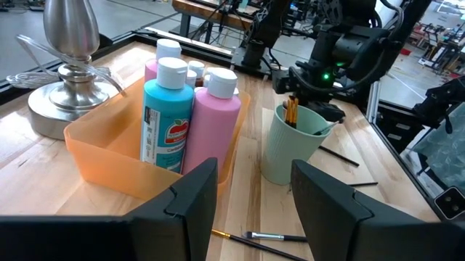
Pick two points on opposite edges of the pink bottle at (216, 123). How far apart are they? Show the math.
Real span ≈ 4.9 cm
Edges: (191, 119), (234, 126)
Span in the image = √((234 − 191)² + (126 − 119)²) = 44 px
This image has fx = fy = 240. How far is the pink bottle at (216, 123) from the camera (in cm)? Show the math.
Depth = focal length × real span / span in the image = 240 × 4.9 / 44 = 26.7 cm
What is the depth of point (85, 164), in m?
0.27
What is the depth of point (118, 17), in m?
3.61
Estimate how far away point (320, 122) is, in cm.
35.1
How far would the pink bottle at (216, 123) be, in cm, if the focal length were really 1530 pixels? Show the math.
Depth = focal length × real span / span in the image = 1530 × 4.9 / 44 = 170.4 cm
